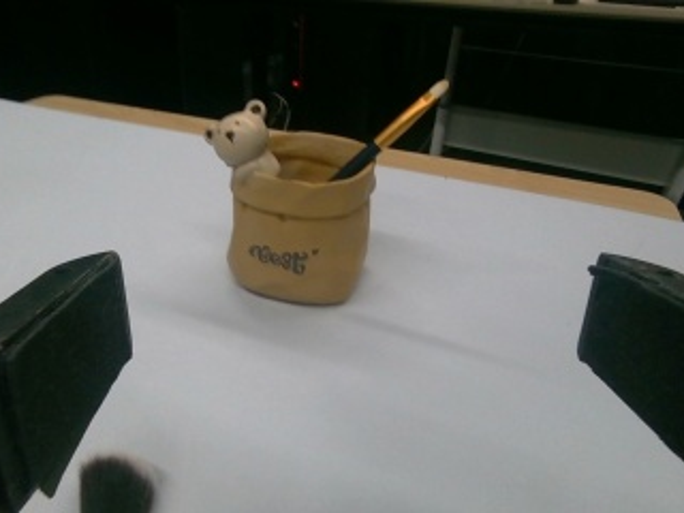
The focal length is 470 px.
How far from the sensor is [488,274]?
0.30 meters

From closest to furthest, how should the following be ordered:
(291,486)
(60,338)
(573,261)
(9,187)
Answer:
(60,338) < (291,486) < (573,261) < (9,187)

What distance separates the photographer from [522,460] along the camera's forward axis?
0.19 m

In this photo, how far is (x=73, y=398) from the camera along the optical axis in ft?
0.23

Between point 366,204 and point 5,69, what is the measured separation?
1467 millimetres

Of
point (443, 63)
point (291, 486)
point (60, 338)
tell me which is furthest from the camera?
point (443, 63)

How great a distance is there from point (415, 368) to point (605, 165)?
5.169 ft

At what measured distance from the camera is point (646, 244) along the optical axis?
338 mm

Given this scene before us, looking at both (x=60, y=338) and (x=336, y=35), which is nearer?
(x=60, y=338)

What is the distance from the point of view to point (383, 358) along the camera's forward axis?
0.769ft

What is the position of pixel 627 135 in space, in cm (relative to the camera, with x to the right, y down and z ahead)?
(87.2, -37.0, 146.8)

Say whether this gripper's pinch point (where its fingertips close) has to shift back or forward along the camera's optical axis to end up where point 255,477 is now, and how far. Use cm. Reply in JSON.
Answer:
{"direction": "forward", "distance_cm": 6.5}

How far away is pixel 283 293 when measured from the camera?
25.6 centimetres

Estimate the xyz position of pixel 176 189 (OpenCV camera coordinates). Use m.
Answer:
(-0.139, -0.056, 0.380)

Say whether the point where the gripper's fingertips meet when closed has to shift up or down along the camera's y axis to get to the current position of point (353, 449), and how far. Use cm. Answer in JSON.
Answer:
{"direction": "down", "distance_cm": 7.3}

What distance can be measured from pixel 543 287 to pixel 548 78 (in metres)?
1.44

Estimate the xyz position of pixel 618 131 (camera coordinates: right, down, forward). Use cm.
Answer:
(85.4, -38.7, 148.1)

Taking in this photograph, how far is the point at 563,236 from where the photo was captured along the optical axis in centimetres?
34.2

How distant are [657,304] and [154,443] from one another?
183 mm

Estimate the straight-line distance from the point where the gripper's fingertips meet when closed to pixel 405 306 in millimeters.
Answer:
160

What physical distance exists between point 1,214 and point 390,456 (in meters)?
0.33

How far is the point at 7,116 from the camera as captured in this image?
515 millimetres

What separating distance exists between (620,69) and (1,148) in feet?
5.18

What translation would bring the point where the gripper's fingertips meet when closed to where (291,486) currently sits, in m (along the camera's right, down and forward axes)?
(-0.022, 0.082, 0.064)

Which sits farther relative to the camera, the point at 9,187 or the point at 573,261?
the point at 9,187

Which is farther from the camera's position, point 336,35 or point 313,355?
point 336,35

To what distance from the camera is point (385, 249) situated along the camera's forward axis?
0.32m
